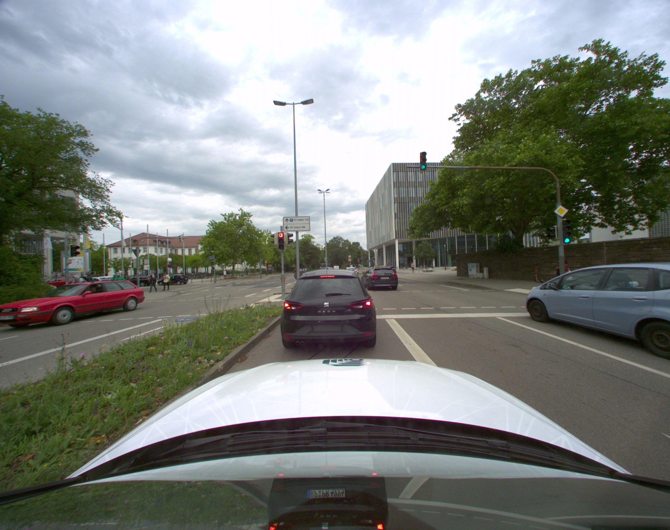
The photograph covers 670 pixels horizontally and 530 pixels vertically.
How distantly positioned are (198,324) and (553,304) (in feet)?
27.1

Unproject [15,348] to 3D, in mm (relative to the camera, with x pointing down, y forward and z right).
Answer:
(1916, 5711, -7385)

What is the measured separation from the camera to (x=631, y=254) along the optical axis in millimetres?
11996

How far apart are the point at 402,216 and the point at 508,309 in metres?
60.7

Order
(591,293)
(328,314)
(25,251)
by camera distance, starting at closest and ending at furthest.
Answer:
(328,314) → (591,293) → (25,251)

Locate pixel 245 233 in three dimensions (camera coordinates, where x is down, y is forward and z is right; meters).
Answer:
(-5.12, 43.83, -16.44)

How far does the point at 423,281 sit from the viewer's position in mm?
23356

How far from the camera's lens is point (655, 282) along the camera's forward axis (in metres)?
4.41

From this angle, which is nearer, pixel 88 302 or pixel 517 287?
pixel 88 302

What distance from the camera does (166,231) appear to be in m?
48.3

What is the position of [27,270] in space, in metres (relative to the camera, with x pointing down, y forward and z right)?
(0.45, 16.53, -20.62)

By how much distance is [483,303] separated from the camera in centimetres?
938

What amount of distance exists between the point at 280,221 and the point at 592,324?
48.5ft

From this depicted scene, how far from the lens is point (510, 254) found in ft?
61.7

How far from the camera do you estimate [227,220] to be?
44890 mm

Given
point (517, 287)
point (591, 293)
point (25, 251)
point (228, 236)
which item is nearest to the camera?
point (591, 293)

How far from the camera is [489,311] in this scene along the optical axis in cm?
785

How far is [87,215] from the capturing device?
23603 millimetres

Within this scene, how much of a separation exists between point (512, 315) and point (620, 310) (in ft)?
9.18

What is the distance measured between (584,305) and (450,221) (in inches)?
784

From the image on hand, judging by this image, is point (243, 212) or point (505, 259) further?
point (243, 212)

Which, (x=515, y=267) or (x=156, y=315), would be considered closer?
(x=156, y=315)

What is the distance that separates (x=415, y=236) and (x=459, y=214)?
380cm
